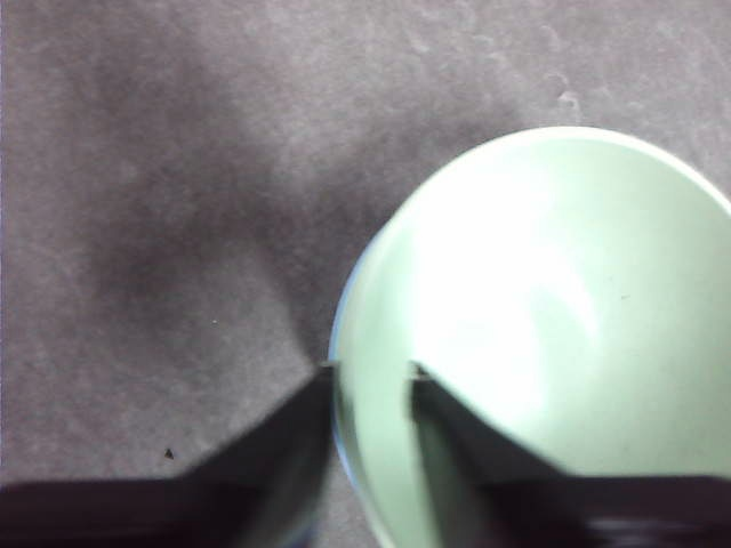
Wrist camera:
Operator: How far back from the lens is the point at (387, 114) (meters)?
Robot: approximately 0.239 meters
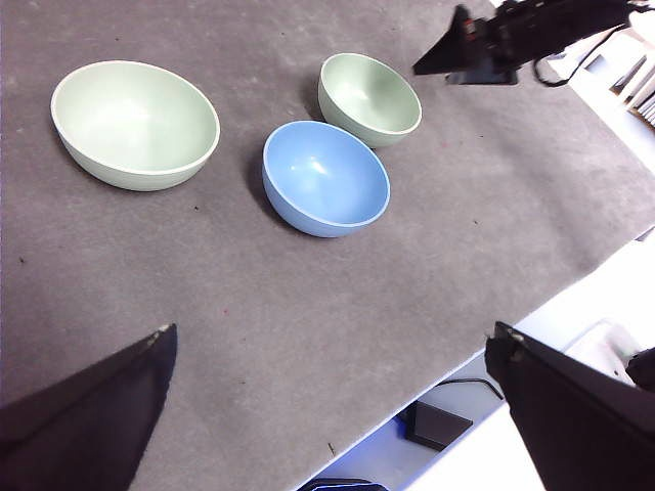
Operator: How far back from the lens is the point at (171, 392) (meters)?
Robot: approximately 0.356 meters
